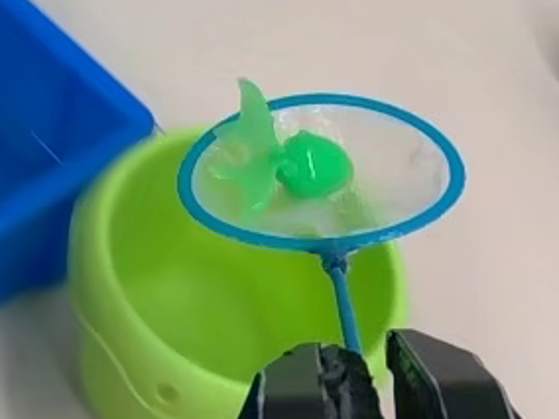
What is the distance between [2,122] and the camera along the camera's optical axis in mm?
331

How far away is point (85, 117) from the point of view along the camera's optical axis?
0.292 meters

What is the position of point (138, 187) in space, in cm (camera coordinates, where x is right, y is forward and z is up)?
(-4.8, 26.7, 0.7)

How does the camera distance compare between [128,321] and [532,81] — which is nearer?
[128,321]

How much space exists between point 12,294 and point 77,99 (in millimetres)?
76

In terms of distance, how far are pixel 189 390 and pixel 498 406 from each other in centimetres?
16.8

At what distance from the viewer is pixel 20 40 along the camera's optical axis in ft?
0.977

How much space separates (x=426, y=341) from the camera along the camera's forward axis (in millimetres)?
87

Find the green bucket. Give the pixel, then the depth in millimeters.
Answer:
(193,321), 299 millimeters

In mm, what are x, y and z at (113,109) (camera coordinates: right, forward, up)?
(-58, 278, 35)

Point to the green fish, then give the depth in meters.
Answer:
(286, 168), 0.215 meters

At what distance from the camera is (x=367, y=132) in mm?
222

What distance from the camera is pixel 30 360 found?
0.285 metres

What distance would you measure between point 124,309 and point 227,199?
0.051m

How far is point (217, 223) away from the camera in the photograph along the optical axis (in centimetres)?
20.5

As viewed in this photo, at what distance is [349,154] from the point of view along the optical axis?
219 millimetres

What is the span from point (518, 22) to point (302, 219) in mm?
452
